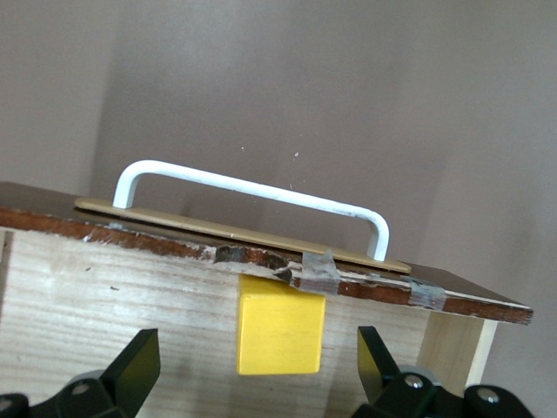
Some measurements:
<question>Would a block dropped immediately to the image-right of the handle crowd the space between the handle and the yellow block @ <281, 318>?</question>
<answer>yes</answer>
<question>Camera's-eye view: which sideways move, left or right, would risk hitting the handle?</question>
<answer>left</answer>
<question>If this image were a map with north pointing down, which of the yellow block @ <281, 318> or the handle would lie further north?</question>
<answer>the yellow block</answer>
